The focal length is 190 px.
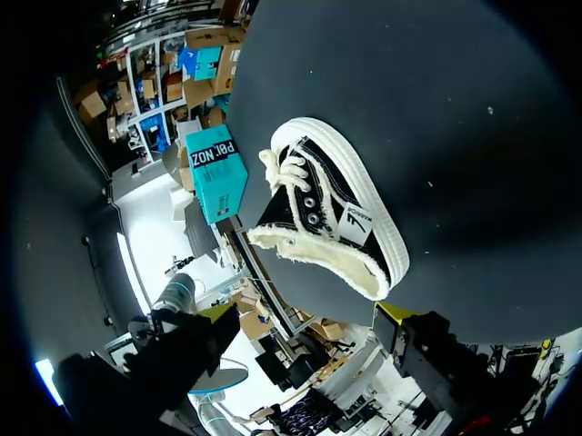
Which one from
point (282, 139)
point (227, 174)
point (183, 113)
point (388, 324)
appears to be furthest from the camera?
point (183, 113)

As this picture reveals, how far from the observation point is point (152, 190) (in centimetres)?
294.3

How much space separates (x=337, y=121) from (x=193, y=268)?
11.079ft

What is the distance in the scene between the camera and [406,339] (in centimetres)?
6.1

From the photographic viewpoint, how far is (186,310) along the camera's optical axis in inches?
15.40

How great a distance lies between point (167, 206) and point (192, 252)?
1074 mm

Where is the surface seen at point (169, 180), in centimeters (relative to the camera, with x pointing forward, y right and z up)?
(311.7, -275.1, 106.4)

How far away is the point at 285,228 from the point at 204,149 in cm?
48.1

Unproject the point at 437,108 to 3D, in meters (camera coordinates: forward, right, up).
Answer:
(0.106, 0.114, 0.105)

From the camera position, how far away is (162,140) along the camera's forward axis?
2.374 metres

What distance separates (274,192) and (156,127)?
342.3 centimetres

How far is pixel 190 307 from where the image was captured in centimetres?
43.3

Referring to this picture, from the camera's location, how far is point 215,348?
69mm

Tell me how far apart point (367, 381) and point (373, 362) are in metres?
0.189

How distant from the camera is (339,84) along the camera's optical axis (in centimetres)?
17.1

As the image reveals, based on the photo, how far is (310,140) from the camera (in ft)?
0.676

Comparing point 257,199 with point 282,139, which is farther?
point 257,199

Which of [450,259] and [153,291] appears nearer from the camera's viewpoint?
[450,259]

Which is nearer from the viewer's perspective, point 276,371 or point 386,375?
point 386,375

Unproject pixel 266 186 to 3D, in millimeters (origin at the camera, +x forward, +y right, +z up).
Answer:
(452, -89, 111)

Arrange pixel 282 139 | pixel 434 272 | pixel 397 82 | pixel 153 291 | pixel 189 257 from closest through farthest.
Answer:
pixel 397 82 → pixel 434 272 → pixel 282 139 → pixel 189 257 → pixel 153 291

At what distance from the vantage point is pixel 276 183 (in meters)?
0.211

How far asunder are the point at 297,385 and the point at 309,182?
254.0cm
